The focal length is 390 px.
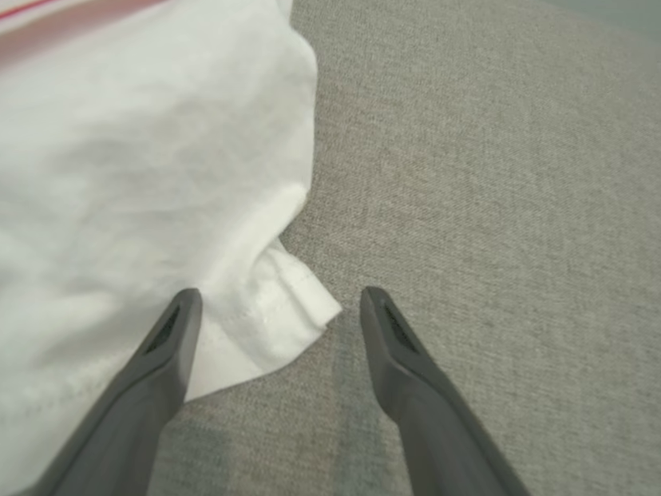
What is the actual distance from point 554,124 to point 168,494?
0.667 ft

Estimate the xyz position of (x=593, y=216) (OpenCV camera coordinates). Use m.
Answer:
(0.100, -0.012, 0.164)

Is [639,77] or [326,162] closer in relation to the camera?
[326,162]

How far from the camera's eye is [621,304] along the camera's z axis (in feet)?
0.479

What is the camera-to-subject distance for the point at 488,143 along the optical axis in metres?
0.168

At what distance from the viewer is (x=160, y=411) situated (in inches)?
2.86

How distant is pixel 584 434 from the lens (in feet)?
0.388

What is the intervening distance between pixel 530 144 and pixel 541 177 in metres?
0.018

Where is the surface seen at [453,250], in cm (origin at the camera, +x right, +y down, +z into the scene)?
(3.9, 0.1, 13.6)

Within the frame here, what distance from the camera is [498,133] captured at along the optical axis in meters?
0.173

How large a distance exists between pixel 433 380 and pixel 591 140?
0.163 meters

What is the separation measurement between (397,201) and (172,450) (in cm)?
10.1

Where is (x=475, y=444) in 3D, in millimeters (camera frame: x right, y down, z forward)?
(23, 32, 65)

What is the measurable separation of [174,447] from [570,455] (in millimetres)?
106

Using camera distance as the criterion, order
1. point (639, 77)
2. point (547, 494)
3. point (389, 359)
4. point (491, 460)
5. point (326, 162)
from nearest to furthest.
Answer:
point (491, 460), point (389, 359), point (547, 494), point (326, 162), point (639, 77)

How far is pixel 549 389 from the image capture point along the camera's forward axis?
122 millimetres

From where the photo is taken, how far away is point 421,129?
0.529 ft

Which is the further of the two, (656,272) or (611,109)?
(611,109)

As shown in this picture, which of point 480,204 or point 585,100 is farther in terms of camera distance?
point 585,100

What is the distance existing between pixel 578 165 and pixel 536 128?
2.3cm

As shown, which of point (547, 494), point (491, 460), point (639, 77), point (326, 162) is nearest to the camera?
point (491, 460)

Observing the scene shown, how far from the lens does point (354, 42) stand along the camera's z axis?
0.182m

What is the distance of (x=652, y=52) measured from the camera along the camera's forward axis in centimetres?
26.8
